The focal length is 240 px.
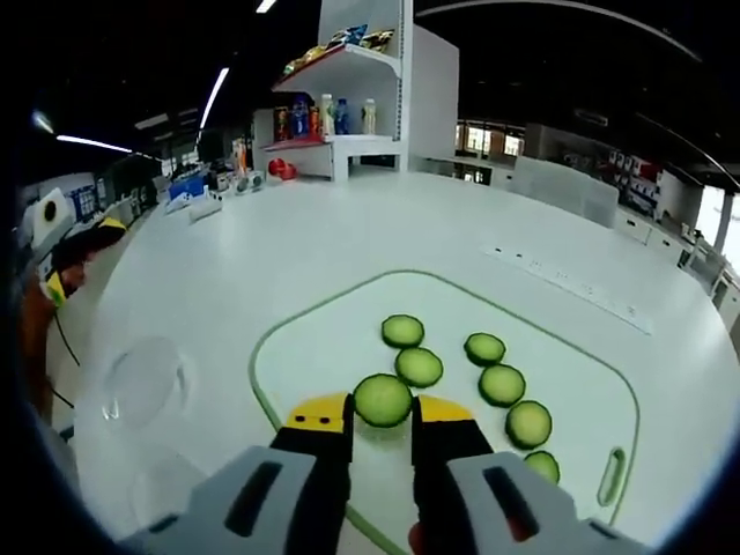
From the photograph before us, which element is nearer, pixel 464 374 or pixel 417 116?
pixel 464 374

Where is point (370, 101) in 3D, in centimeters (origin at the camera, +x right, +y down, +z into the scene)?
(-6.4, -75.1, 83.3)

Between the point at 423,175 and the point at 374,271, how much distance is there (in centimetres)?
83.6

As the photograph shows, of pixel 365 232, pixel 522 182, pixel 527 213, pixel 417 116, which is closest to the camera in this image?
pixel 365 232

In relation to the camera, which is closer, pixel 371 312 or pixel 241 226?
pixel 371 312

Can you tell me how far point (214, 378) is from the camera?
0.460ft

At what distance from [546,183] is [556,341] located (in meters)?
0.824

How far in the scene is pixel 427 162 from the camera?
250.5 centimetres

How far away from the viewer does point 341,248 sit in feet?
1.069

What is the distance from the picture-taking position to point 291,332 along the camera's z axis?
18.3 centimetres

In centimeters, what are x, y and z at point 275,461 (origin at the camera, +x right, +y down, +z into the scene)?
(-3.2, 5.3, 5.0)

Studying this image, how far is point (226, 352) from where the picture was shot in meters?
0.164

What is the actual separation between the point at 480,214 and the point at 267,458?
1.744 feet

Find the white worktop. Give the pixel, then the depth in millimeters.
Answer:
(290, 244), 337 millimeters

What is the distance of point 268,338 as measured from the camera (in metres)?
0.175

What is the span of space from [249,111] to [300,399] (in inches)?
279.82

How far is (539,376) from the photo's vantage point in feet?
0.472

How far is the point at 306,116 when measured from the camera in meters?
0.847

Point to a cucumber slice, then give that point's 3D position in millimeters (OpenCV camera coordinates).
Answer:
[383, 399], at (-1, 64, 118)

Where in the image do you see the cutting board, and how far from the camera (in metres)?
[579,380], 0.133 metres
